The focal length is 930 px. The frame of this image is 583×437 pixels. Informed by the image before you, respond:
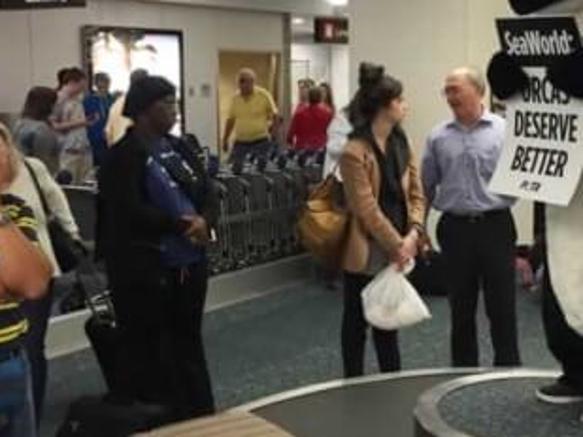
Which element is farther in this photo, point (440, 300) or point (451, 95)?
point (440, 300)

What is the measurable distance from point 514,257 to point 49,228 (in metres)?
1.95

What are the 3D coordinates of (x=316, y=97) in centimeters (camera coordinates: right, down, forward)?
(26, -128, 972)

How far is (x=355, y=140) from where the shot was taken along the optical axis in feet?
12.9

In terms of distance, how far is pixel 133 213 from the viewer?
11.8ft

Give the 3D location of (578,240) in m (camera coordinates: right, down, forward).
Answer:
(0.66, 0.05, 2.09)

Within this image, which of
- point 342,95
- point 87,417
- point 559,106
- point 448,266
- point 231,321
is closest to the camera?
point 559,106

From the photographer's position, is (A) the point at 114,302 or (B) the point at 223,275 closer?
(A) the point at 114,302

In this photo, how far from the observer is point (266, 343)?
215 inches

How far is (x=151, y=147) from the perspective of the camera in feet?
12.2

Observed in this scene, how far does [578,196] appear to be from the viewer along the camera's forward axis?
2.08 metres

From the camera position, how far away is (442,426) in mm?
2136

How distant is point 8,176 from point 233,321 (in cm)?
374

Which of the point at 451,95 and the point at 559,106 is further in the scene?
the point at 451,95

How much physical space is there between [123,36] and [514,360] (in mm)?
10722

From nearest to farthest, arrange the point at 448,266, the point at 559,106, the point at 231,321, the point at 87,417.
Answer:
the point at 559,106, the point at 87,417, the point at 448,266, the point at 231,321

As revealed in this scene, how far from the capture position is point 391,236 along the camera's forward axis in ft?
12.8

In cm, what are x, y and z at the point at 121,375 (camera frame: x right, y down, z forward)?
(-65, 61, 368)

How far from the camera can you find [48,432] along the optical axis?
4.15m

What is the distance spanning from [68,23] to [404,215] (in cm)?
1001

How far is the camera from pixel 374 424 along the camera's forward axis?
2836 mm

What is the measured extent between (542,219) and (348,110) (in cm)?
184

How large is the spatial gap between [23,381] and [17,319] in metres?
0.15
